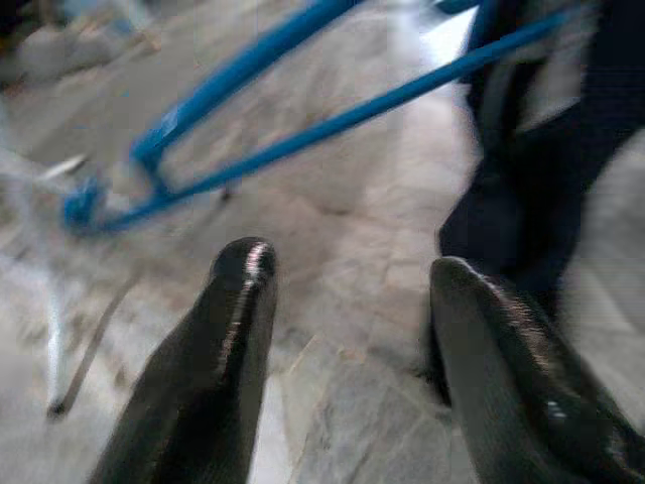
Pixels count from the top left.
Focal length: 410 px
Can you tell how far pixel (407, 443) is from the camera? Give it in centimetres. Around 68.1 centimetres
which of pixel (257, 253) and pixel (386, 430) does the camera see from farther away Pixel (386, 430)
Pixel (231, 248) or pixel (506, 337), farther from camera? Pixel (231, 248)
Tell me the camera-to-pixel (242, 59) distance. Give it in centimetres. Around 16.2 centimetres
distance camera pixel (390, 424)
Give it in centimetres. Around 70.3 centimetres
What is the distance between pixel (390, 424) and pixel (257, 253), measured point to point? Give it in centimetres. Around 70.6 centimetres
